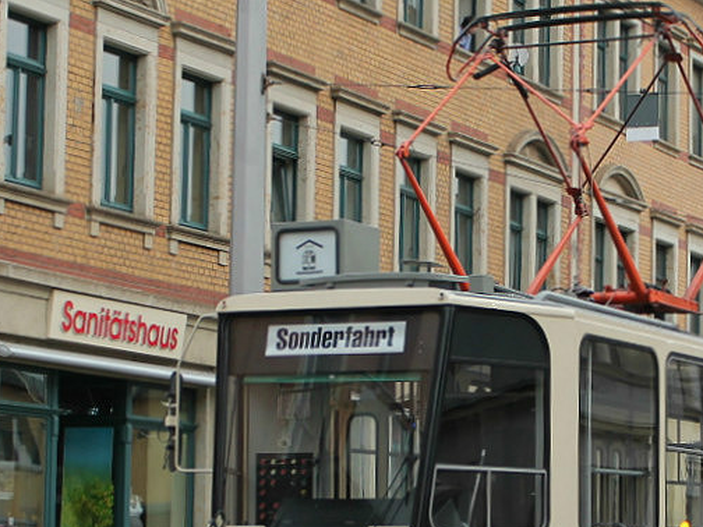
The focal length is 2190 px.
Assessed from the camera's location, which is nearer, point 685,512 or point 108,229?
point 685,512

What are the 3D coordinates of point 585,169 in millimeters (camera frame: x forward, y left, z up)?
(18568, -1989, 803)

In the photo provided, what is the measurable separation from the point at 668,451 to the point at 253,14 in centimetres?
568

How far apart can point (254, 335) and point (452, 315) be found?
1.20m

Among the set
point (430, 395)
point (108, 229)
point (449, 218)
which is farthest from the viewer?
point (449, 218)

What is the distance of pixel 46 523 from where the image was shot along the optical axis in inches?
916

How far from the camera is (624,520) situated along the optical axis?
41.4 feet

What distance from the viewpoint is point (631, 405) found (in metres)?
12.7

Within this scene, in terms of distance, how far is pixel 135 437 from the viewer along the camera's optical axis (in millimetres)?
24480

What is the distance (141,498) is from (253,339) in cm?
1294

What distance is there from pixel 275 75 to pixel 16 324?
5.84m

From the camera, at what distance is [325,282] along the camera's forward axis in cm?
1234

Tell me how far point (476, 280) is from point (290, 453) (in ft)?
4.60

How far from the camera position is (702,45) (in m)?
18.8

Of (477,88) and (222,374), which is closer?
(222,374)

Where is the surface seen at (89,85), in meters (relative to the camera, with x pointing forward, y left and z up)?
(23.56, 2.77, 1.89)

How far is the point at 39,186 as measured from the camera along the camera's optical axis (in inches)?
898

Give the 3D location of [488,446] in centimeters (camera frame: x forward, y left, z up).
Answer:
(1173, -74, -99)

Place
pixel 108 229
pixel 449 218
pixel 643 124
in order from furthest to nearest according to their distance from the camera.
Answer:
pixel 643 124 → pixel 449 218 → pixel 108 229

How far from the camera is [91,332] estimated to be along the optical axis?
23.2 metres

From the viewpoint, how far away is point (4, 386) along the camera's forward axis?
73.4ft

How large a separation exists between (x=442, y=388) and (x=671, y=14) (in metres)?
7.74

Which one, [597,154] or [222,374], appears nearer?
[222,374]
